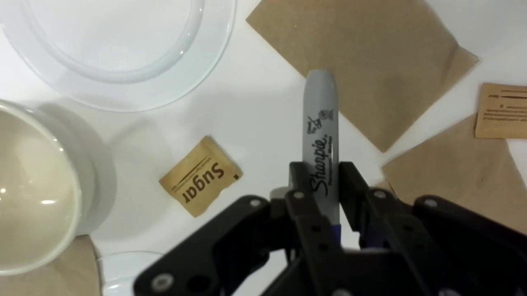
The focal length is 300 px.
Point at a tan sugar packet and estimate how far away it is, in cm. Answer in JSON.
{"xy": [206, 173], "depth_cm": 26.7}
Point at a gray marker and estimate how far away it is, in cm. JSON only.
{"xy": [321, 97], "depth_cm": 17.0}
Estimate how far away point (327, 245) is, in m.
0.09
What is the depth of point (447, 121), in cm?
26.4
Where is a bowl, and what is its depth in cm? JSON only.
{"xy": [46, 167], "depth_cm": 25.8}
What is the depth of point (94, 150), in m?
0.26
